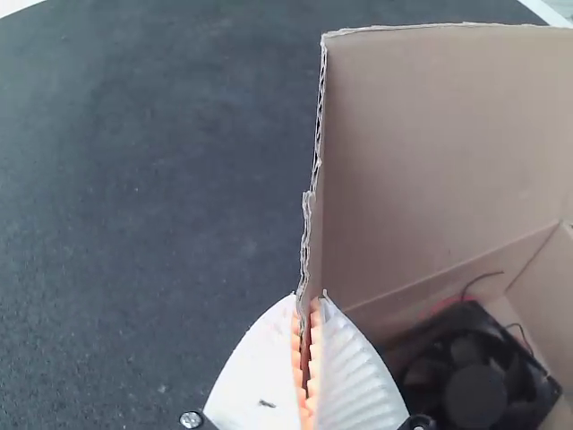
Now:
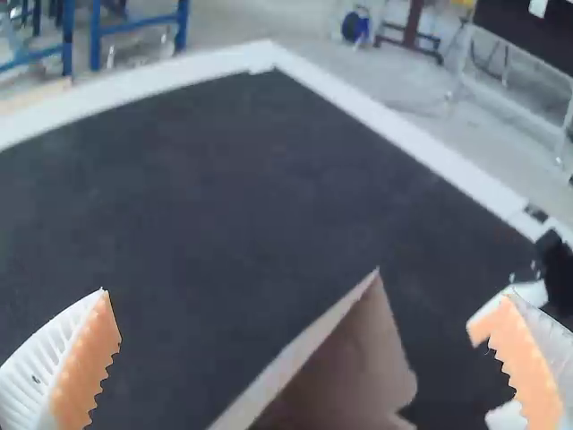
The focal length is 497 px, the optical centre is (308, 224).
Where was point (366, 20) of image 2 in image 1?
out of view
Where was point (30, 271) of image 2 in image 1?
[133, 173]
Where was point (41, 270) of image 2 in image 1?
[149, 172]
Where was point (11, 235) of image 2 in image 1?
[108, 121]
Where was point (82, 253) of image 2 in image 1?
[212, 152]
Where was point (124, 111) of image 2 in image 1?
out of view
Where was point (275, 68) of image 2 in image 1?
out of view
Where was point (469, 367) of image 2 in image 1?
out of view
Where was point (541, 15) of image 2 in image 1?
out of view
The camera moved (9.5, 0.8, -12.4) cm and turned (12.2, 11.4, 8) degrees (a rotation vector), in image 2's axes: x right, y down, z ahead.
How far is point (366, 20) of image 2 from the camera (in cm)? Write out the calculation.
Match in image 1: out of view, so can't triangulate
Depth by eye ≈ 304.4 cm
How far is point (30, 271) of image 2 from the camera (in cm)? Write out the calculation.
Match in image 1: (133, 173)
Lens distortion: too large to triangulate
Depth by eye ≈ 46.7 cm
